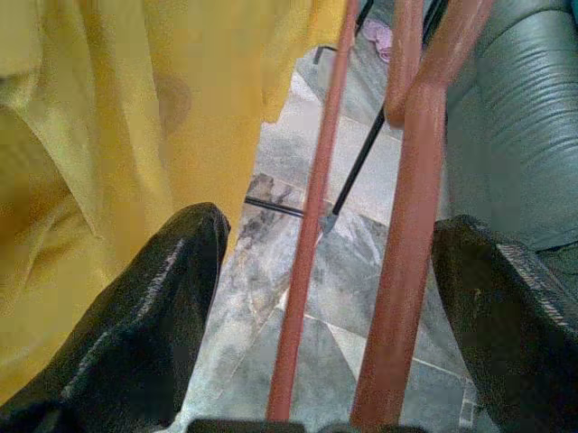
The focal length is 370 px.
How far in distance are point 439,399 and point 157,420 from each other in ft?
2.93

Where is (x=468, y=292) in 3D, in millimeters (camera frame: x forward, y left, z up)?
(83, -40, -18)

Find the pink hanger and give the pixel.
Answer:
[406, 207]

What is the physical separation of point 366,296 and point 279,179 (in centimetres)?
35.5

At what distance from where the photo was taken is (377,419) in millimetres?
74

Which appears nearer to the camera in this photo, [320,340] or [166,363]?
[166,363]

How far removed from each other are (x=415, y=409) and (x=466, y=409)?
0.12 meters

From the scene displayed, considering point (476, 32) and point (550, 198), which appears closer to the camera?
point (476, 32)

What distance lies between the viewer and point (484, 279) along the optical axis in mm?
75

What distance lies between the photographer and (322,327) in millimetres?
802

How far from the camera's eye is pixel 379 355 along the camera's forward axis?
3.11 inches

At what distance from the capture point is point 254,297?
794mm

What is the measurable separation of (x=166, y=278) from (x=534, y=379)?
0.219 ft

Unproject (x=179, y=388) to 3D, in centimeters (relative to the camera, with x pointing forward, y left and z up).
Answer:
(7.5, 2.3, -3.6)

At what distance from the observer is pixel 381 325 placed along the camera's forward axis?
0.08m

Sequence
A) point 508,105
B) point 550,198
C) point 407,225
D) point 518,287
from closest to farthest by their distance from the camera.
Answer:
1. point 518,287
2. point 407,225
3. point 550,198
4. point 508,105

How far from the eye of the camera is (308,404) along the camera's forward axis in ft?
2.40

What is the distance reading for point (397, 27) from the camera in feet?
0.44
